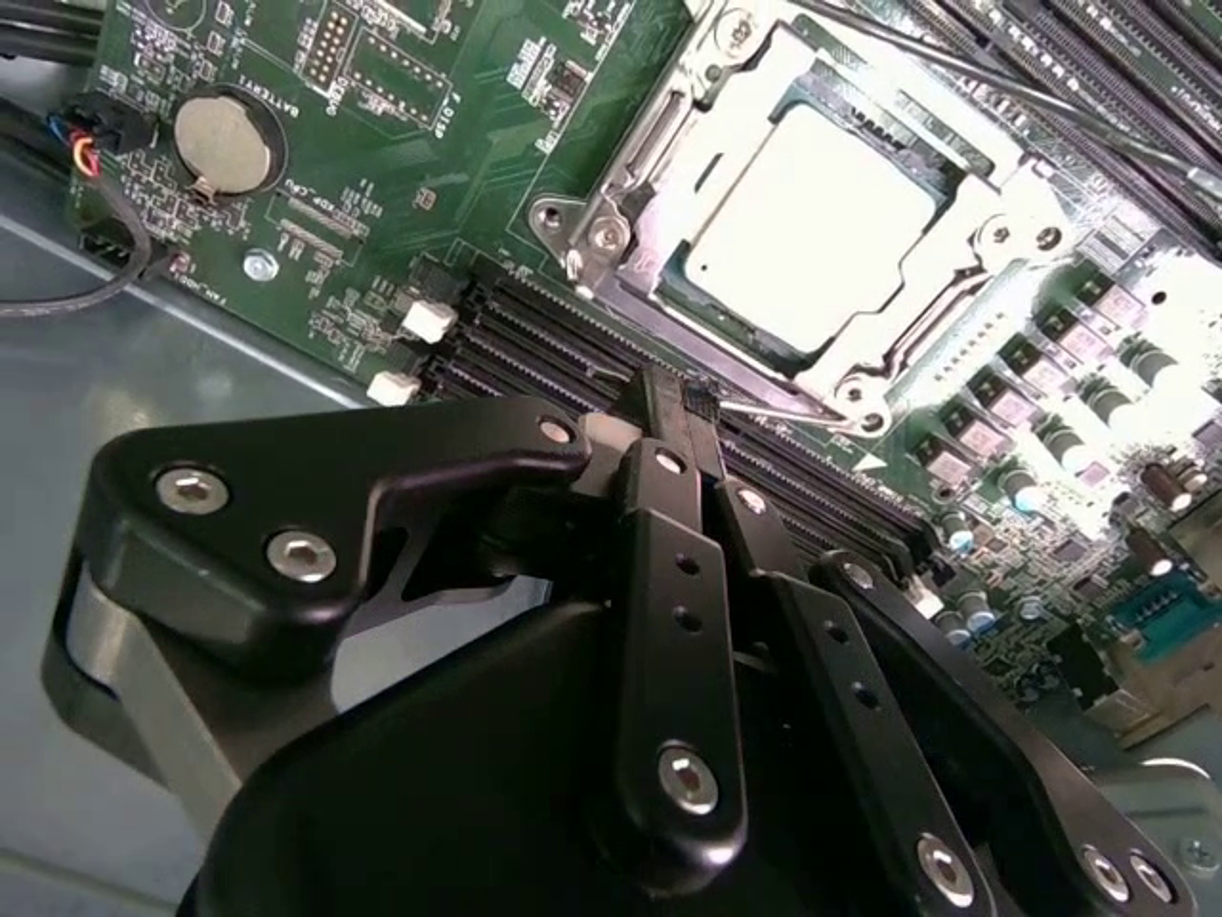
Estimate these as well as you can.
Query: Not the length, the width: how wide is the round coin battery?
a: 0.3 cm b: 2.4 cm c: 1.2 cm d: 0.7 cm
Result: b: 2.4 cm
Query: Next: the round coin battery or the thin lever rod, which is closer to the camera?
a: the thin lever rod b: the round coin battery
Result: b: the round coin battery
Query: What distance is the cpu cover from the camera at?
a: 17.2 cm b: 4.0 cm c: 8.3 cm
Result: a: 17.2 cm
